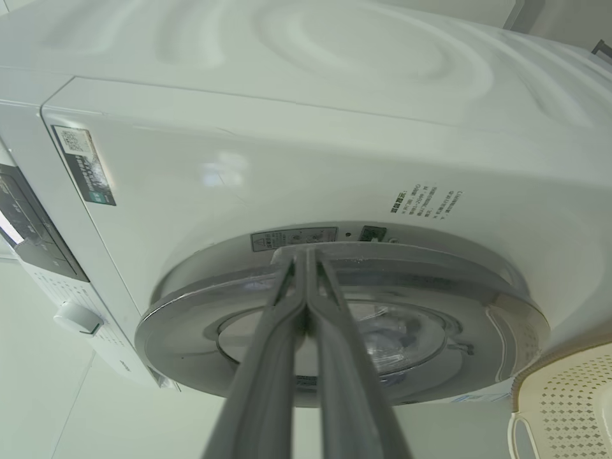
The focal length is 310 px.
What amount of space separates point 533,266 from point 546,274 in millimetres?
19

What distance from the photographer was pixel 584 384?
404 mm

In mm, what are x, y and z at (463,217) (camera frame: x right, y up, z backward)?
(101, 8, -207)

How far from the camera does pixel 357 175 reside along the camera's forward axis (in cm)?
18.8

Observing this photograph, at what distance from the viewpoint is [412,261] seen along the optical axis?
183 millimetres

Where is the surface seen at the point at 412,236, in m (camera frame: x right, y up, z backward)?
(0.072, -0.004, -0.218)

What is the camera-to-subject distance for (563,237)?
0.22m

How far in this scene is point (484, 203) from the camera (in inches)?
7.78

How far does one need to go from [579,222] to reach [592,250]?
42mm

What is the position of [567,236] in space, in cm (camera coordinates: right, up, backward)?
(17.8, -0.4, -21.7)

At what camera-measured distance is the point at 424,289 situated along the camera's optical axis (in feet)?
0.62

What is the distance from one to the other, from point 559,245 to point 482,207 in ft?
0.25

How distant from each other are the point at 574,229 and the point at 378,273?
142mm

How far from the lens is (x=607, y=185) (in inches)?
7.24

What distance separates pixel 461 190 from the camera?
0.629 ft

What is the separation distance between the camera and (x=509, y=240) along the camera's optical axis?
0.22 m
